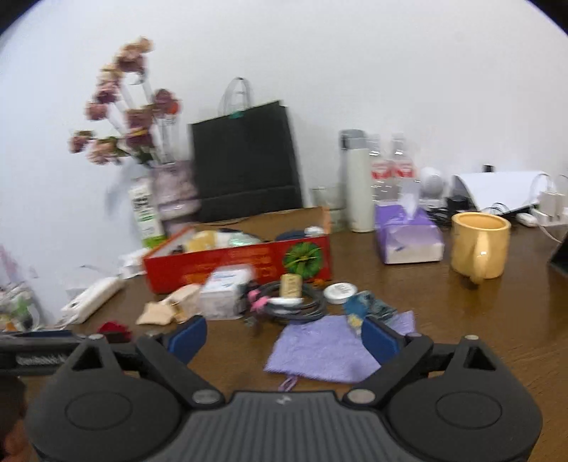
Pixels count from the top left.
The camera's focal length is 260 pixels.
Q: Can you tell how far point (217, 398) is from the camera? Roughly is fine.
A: 0.05 metres
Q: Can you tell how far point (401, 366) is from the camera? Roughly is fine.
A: 0.07 metres
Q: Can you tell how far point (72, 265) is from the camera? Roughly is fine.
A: 0.93 metres
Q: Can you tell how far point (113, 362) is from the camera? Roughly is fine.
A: 0.06 metres
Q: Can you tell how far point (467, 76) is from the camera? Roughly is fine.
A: 0.48 metres
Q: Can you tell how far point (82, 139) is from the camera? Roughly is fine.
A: 0.51 metres
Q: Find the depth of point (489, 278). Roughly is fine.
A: 0.30 metres
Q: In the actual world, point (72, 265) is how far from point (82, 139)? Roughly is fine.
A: 0.70 metres
